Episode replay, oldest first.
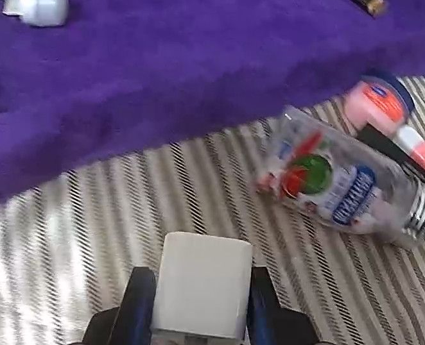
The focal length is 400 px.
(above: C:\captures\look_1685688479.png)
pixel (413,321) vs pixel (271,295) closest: pixel (271,295)
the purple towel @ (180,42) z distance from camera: 211 millimeters
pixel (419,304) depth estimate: 158 millimeters
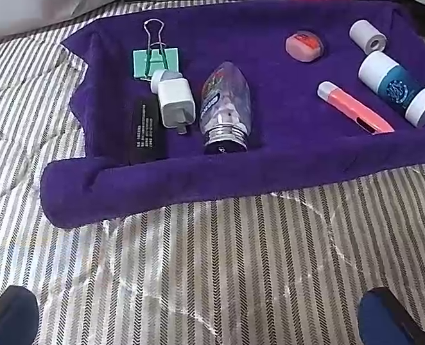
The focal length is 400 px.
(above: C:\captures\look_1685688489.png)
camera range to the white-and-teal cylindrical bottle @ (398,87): 310 millimeters
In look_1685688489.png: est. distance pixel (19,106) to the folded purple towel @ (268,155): 242 millimeters
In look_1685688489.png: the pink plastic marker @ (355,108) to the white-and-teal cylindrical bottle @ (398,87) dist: 45 millimeters
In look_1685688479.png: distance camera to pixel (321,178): 154 millimeters
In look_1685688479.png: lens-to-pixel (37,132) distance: 130 millimeters
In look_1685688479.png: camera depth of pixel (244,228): 164 millimeters
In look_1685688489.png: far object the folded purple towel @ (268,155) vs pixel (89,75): pixel (89,75)
